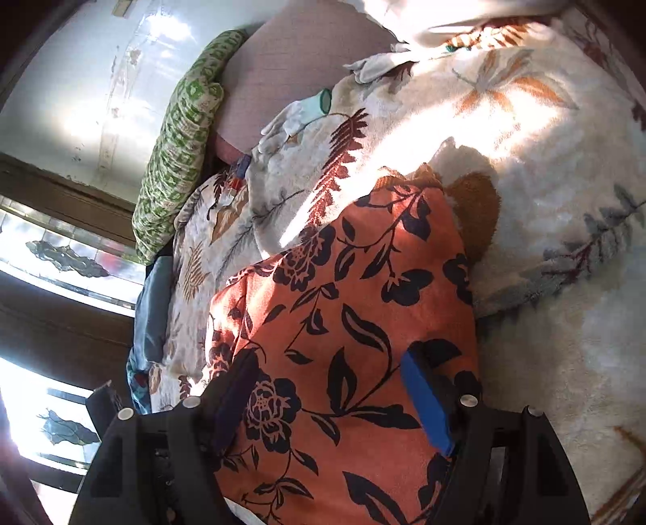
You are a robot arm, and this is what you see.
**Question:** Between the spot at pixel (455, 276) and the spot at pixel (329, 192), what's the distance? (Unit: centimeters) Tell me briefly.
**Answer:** approx 19.1 centimeters

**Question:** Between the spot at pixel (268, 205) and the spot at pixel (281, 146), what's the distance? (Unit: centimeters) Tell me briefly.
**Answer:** approx 13.9 centimeters

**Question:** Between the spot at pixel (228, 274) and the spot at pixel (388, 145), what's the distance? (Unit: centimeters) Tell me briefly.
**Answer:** approx 30.0 centimeters

